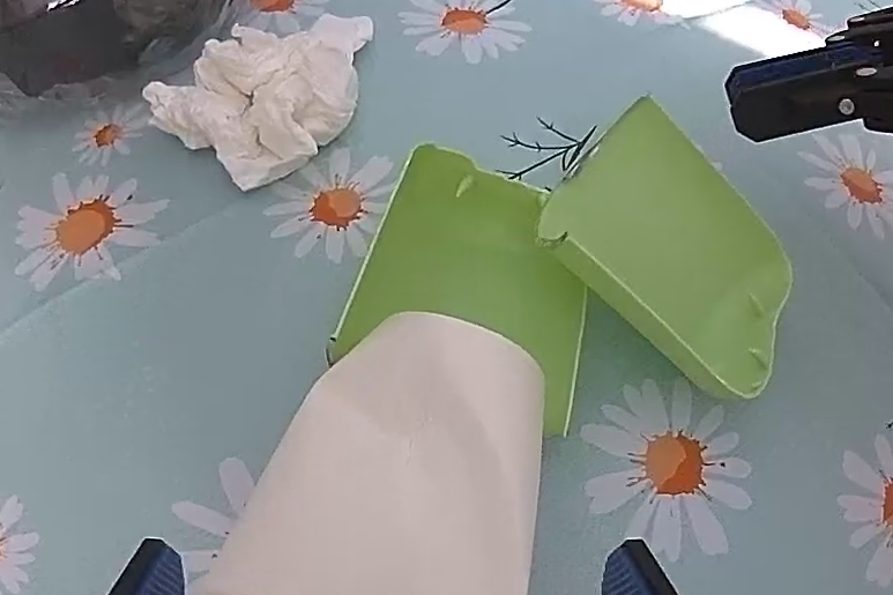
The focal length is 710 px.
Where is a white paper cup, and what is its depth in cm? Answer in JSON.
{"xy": [376, 552], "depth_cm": 15.1}
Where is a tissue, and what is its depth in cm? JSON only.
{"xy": [266, 98], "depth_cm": 25.5}
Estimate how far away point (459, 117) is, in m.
0.289
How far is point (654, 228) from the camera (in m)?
0.208
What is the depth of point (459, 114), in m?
0.289
